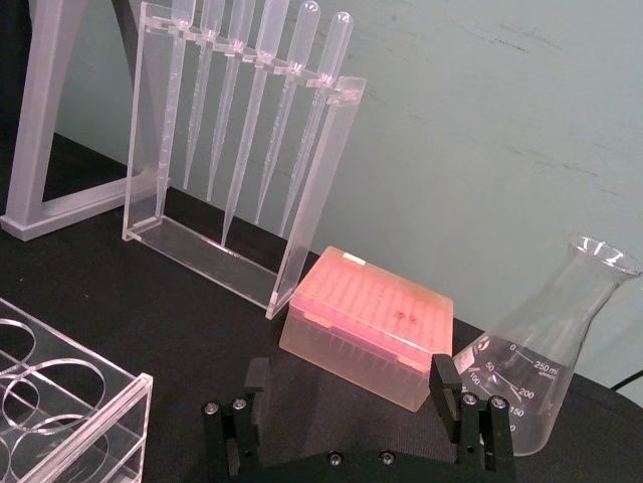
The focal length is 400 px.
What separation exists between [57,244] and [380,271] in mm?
263

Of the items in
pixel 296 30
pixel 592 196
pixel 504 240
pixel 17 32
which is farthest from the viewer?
pixel 17 32

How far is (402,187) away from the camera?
67.3cm

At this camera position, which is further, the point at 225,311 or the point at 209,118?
the point at 209,118

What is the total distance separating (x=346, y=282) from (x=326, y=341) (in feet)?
0.158

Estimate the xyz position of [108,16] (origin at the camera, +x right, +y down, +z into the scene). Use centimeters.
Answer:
(-38.6, -41.0, 71.1)

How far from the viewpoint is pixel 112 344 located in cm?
25.1

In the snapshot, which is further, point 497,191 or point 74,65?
point 74,65

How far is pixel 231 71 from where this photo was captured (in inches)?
10.68

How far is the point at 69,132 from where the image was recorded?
0.840 meters

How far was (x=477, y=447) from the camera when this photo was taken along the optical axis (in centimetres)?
12.4

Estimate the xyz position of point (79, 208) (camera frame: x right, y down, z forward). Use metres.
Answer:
(-0.212, -0.030, 0.346)

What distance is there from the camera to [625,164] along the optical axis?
22.06 inches

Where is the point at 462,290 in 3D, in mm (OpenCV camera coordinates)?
(257, 87, 715)

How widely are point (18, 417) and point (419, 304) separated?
25.1 cm

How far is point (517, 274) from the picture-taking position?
67.1cm

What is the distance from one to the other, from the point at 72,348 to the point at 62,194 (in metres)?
0.291

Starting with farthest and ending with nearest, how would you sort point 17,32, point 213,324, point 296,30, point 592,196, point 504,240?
point 17,32 → point 504,240 → point 592,196 → point 213,324 → point 296,30

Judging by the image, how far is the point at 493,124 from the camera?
0.591 metres

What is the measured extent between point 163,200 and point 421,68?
0.439 meters

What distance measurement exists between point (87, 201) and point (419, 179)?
48.7 centimetres

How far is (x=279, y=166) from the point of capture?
737mm

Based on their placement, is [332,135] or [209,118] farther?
[209,118]
